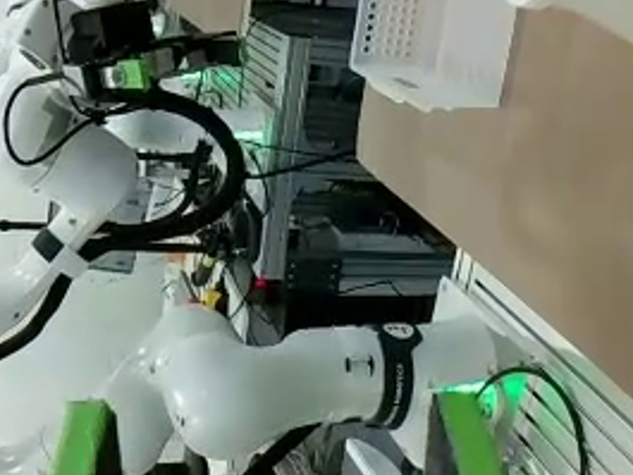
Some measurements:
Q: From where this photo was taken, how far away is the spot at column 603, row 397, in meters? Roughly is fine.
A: Around 0.84 meters.
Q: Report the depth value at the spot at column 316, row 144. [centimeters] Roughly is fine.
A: 206 centimeters or so.
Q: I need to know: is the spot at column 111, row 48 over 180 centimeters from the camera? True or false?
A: False
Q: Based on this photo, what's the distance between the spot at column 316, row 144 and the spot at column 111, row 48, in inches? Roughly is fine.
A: About 53 inches apart.
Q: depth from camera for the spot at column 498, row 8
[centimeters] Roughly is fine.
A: Approximately 74 centimeters.
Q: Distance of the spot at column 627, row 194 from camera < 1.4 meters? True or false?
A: True
